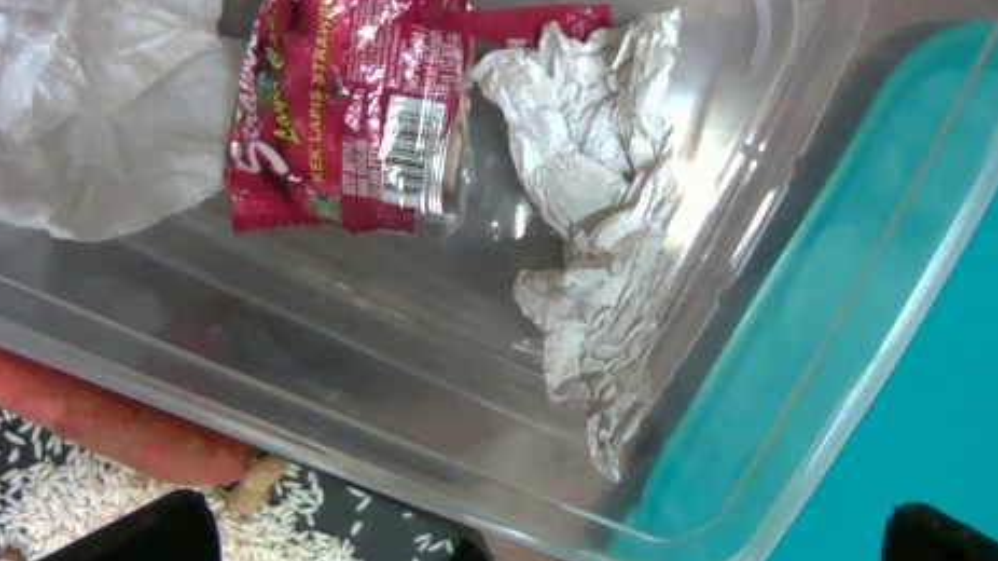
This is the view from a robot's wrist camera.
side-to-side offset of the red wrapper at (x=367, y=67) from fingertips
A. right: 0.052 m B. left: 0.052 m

B

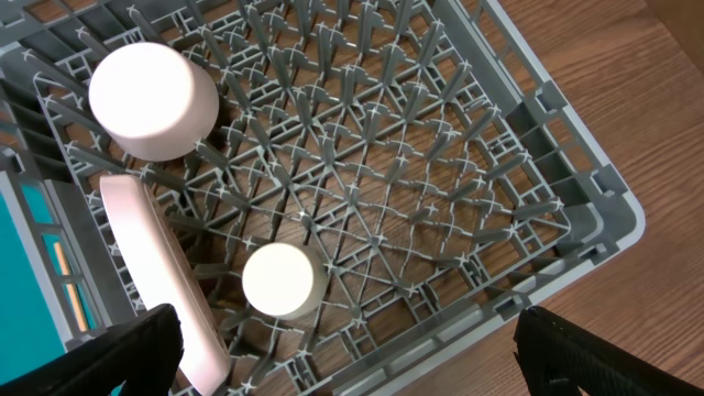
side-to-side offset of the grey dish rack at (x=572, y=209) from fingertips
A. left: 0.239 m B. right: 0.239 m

B

